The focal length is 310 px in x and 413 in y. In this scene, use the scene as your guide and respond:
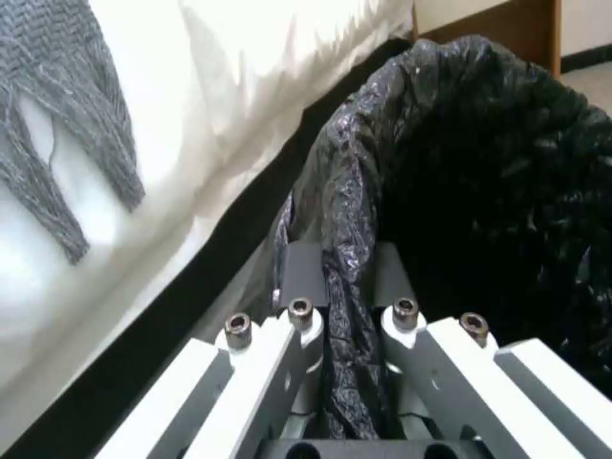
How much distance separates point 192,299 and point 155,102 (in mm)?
186

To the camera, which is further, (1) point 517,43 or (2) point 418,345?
(1) point 517,43

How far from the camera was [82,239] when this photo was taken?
0.739 ft

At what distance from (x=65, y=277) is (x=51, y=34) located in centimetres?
13.3

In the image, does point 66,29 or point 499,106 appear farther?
point 66,29

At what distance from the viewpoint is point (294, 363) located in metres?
0.086

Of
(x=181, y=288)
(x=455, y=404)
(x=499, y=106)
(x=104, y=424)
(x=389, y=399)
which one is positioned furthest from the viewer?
(x=181, y=288)

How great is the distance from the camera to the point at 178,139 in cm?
29.9

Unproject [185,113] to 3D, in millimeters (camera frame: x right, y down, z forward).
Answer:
(-122, -88, 309)

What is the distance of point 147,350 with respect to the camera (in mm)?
337

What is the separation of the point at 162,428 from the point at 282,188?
50.2 cm

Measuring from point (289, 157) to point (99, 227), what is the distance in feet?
1.215

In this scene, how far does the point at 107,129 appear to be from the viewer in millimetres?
240

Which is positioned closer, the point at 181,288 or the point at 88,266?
the point at 88,266

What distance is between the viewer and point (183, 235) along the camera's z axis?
31.9cm

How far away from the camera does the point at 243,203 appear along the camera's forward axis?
0.465 meters

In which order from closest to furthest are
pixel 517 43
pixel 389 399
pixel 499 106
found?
pixel 389 399 < pixel 499 106 < pixel 517 43

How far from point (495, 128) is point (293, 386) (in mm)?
159

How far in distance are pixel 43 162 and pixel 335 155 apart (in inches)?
8.33

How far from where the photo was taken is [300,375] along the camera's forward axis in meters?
0.090

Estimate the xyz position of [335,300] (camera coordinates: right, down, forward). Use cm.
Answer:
(0.9, 1.6, 10.0)

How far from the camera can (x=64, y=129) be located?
0.224m

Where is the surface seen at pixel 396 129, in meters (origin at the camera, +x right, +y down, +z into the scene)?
(0.041, -0.036, 0.144)
